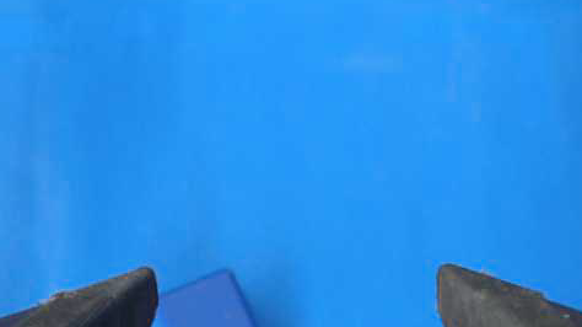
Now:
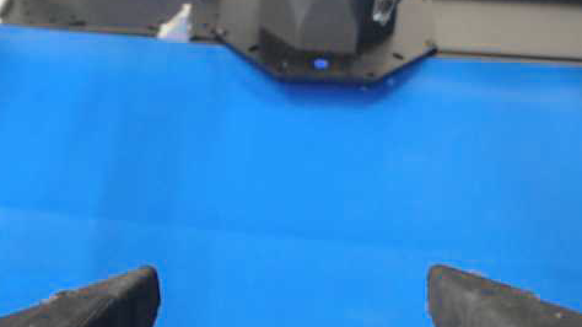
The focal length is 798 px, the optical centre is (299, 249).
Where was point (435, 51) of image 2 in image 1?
out of view
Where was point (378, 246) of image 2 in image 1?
out of view
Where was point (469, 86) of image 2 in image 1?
out of view
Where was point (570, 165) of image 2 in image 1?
out of view
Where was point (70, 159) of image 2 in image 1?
out of view
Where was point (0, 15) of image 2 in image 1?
out of view
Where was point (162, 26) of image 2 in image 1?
out of view
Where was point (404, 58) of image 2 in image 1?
out of view
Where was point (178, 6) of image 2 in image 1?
out of view
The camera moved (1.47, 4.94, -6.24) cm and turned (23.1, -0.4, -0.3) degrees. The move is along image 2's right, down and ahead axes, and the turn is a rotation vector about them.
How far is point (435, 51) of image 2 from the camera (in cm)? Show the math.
In image 1: out of view, so can't triangulate
Estimated depth ≈ 70.5 cm
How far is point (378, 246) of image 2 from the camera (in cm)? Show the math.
In image 1: out of view, so can't triangulate
Estimated depth ≈ 56.9 cm
